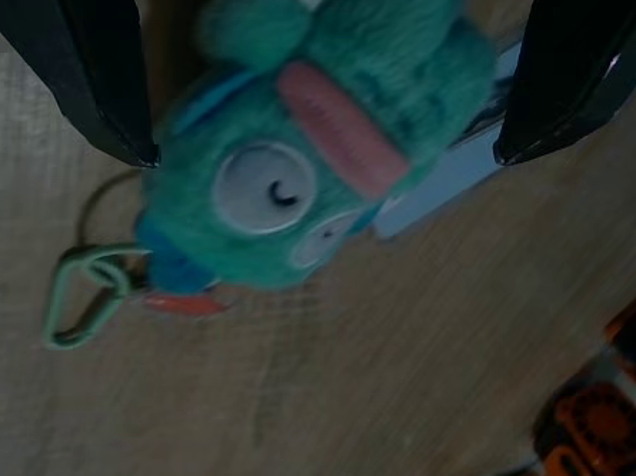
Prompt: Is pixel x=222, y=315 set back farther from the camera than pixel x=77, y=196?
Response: Yes

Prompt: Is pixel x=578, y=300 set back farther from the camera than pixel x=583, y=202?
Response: Yes

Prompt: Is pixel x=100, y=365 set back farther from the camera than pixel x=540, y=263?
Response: No

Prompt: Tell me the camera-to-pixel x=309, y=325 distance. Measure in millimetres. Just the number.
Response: 259

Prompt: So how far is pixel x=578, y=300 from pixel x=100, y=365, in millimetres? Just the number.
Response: 291

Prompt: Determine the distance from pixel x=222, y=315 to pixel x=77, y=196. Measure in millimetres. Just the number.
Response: 86

